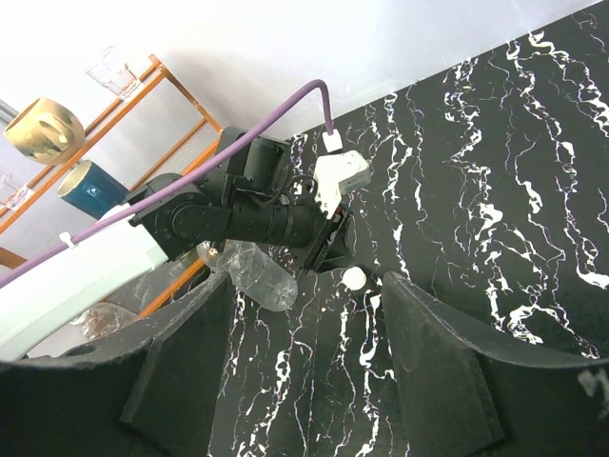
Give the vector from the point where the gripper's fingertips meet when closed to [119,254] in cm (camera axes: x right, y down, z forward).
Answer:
(-16.7, 0.0, 18.1)

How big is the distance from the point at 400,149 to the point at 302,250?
30.2 cm

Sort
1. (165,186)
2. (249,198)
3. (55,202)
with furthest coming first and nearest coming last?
(55,202) > (249,198) > (165,186)

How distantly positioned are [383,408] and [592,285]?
0.844 ft

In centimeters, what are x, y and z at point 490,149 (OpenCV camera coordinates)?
(26.7, -12.1, 54.3)

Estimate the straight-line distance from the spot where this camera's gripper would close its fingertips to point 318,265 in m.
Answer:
0.314

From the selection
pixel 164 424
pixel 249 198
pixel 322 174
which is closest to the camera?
pixel 164 424

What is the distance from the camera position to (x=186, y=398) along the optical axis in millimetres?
96

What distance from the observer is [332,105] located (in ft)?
2.565

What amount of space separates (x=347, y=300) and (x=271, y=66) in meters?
0.475

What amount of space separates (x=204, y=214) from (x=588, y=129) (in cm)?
49.4

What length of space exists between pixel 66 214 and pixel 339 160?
2.645 ft

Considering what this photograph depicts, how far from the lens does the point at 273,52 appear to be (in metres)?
0.696

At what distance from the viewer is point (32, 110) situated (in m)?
0.565

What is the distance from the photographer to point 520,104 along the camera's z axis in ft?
1.838

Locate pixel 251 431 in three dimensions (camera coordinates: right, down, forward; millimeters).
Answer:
(-76, 266, 495)

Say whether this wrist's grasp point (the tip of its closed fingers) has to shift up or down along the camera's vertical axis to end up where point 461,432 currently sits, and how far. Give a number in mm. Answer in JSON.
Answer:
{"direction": "down", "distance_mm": 20}

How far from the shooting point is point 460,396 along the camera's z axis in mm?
73

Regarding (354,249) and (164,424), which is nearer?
(164,424)

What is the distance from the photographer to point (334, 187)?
1.337 ft

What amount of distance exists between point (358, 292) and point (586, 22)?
0.558 m

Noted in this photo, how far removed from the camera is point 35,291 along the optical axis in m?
0.311

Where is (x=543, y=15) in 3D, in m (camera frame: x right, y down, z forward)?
(0.394, -0.362, 0.616)

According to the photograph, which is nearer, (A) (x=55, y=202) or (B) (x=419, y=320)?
(B) (x=419, y=320)

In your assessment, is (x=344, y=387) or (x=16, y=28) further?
(x=16, y=28)

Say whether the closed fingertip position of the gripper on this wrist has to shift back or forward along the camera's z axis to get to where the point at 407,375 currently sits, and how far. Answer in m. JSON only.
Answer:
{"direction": "back", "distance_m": 0.038}

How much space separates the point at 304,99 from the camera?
0.775m
